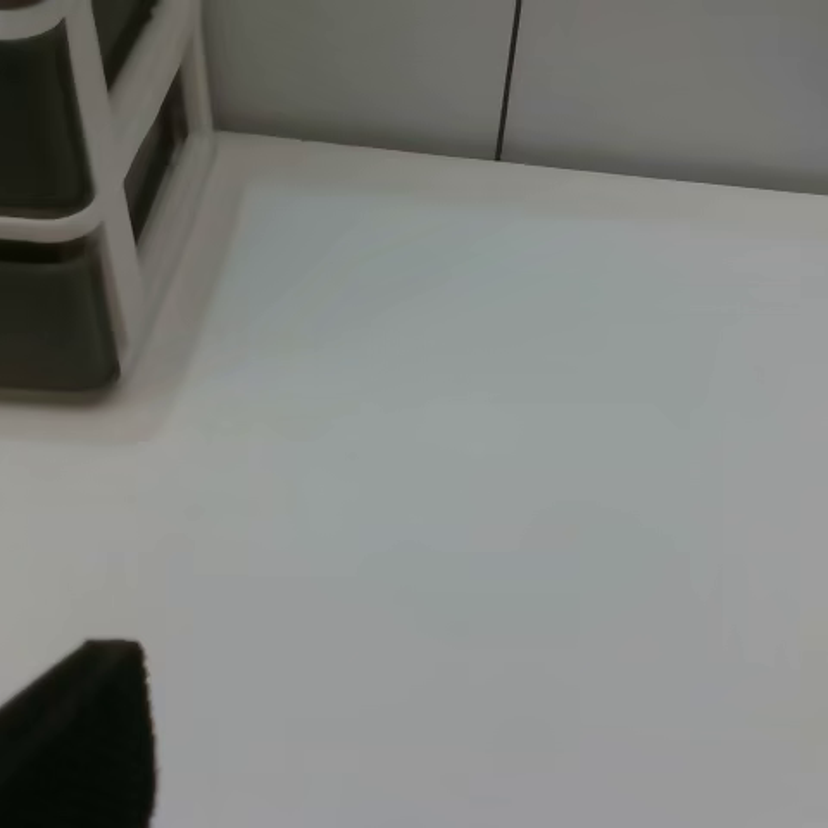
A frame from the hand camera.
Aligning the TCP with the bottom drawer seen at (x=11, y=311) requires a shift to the left.
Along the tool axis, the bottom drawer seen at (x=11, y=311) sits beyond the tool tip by 0.31 m.
